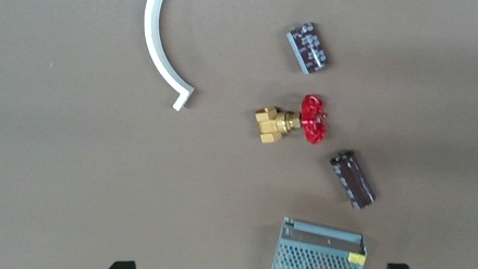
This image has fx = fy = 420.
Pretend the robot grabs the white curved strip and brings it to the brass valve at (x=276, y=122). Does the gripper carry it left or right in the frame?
right
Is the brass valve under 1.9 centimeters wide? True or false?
false
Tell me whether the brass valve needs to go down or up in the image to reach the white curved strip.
up
